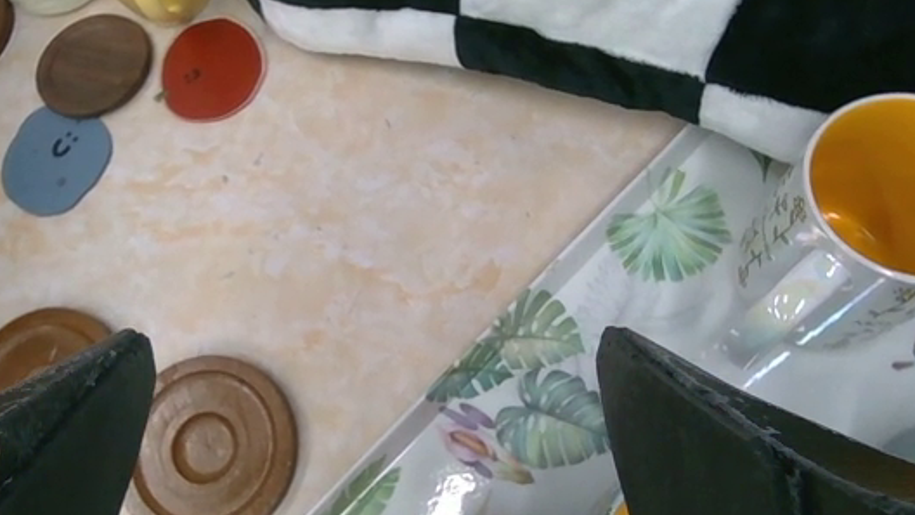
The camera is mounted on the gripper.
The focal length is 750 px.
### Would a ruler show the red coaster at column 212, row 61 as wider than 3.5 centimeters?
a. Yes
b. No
a. Yes

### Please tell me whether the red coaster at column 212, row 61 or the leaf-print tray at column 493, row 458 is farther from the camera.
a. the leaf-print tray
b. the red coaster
b. the red coaster

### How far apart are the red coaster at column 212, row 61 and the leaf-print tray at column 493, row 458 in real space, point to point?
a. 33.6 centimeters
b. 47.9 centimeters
a. 33.6 centimeters

